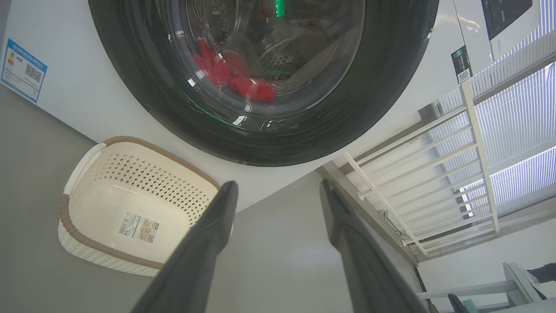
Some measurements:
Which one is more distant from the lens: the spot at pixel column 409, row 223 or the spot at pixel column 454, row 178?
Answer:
the spot at pixel column 409, row 223
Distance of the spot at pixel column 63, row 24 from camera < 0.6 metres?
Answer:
yep
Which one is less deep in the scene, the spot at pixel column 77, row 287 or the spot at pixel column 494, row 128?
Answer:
the spot at pixel column 77, row 287
